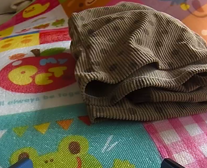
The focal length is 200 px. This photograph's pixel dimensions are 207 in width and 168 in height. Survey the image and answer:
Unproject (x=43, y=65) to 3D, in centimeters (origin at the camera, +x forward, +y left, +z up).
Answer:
(29.0, 9.0, 3.0)

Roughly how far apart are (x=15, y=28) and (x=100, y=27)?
47.1cm

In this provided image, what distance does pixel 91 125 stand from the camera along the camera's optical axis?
18.8cm

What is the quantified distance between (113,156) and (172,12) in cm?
39.4

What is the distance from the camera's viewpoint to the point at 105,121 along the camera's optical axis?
7.60 inches

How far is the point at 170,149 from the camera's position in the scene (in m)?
0.165

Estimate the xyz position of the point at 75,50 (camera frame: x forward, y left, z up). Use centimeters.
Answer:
(25.8, 3.6, 4.4)

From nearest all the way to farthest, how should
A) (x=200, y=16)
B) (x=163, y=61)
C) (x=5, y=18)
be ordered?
1. (x=163, y=61)
2. (x=200, y=16)
3. (x=5, y=18)

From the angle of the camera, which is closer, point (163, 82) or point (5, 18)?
point (163, 82)

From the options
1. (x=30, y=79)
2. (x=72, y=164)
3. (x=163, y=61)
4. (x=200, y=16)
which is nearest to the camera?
(x=72, y=164)

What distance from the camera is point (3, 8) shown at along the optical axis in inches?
38.37

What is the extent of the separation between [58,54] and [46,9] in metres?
0.469

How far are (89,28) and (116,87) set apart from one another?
0.127 metres

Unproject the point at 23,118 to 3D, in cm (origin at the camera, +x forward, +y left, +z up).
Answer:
(19.2, 8.3, -3.4)

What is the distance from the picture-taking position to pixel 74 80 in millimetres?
256

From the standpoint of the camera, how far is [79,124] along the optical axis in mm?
189

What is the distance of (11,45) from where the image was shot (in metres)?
0.368

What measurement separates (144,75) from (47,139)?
0.372 feet

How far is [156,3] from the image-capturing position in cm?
46.2

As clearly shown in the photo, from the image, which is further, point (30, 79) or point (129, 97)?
point (30, 79)

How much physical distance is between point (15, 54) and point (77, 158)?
25.5 centimetres

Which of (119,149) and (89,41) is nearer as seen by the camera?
(119,149)

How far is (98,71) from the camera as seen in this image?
0.671ft
